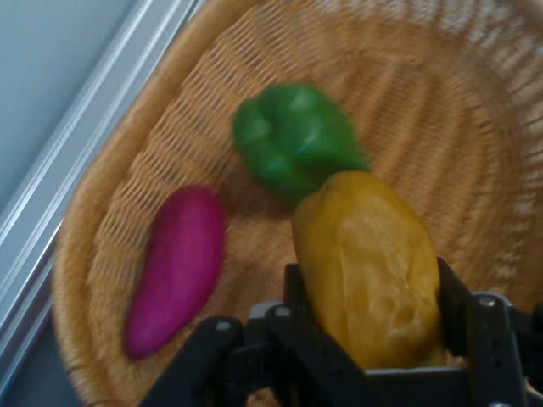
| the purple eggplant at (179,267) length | 10.5 centimetres |
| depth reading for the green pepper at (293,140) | 29.2 centimetres |
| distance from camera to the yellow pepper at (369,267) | 15.7 centimetres |
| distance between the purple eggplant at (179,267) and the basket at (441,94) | 21.7 centimetres |
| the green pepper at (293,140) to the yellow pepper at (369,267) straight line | 14.7 centimetres |
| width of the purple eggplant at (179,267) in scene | 4.5 centimetres |
